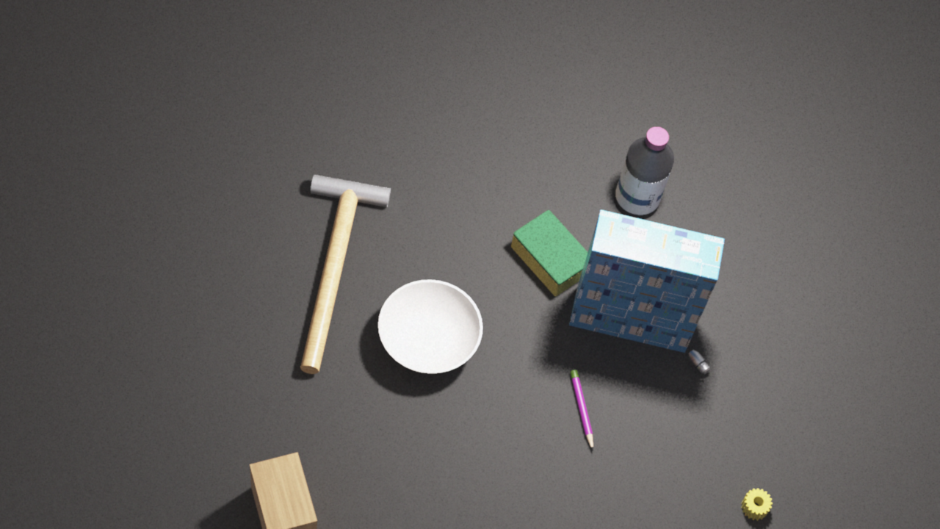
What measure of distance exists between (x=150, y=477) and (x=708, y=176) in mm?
911

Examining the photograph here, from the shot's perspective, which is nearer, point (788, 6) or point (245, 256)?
point (245, 256)

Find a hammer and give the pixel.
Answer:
[335, 256]

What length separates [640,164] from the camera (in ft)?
7.628

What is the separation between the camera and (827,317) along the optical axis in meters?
2.381

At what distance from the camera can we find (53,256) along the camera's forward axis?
232.2 centimetres

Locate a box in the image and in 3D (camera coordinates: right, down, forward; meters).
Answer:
(645, 281), at (0.228, 0.021, 2.191)

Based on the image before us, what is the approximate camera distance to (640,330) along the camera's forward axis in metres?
2.306

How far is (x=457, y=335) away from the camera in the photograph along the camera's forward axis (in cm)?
231.0

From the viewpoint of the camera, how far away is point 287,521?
2086 millimetres

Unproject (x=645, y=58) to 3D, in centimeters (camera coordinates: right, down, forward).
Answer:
(26.8, -31.3, 257.4)

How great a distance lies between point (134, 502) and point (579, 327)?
0.643 meters

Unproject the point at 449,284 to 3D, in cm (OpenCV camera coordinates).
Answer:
(-2.8, 2.8, 230.6)

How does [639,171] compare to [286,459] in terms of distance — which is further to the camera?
[639,171]

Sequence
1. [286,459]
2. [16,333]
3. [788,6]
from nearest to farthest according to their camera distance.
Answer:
1. [286,459]
2. [16,333]
3. [788,6]

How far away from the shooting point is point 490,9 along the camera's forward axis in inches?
102.08

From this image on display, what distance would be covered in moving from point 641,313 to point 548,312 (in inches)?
5.73

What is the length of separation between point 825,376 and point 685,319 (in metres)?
0.233

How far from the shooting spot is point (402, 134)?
2469mm
